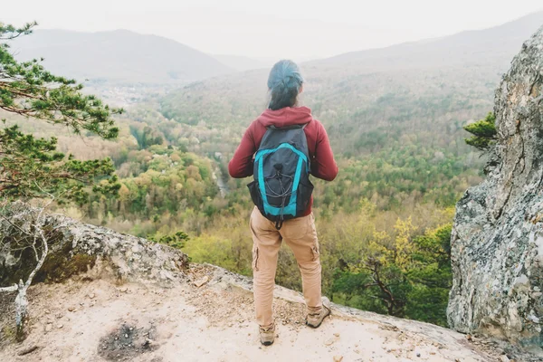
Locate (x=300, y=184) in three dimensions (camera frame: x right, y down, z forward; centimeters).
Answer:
(22, 2, 274)

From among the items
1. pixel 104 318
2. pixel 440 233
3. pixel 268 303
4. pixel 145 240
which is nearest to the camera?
pixel 268 303

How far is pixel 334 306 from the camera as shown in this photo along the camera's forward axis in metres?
4.11

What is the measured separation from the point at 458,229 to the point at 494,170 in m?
1.05

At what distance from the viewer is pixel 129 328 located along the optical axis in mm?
3658

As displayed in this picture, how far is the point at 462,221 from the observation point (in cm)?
521

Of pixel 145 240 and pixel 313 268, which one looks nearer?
pixel 313 268

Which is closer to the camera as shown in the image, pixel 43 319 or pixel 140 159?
pixel 43 319

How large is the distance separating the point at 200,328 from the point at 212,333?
15 centimetres

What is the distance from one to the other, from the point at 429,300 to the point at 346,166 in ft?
164

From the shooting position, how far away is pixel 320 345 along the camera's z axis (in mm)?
3316

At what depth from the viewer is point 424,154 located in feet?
202

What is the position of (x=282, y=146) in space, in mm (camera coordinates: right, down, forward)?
(87, -268, 2699)

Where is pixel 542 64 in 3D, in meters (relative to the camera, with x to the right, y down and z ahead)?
(2.80, -1.20, 3.63)

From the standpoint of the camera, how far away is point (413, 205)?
36.5m

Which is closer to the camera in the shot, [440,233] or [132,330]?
[132,330]

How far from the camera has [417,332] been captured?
355cm

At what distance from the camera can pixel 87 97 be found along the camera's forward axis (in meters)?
5.62

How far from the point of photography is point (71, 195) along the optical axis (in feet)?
21.9

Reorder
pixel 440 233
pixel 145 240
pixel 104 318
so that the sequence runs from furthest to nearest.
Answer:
pixel 440 233 → pixel 145 240 → pixel 104 318

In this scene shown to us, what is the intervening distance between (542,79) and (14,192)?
7.03m

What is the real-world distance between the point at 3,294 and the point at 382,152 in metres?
67.9

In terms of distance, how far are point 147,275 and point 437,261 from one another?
9.76 m
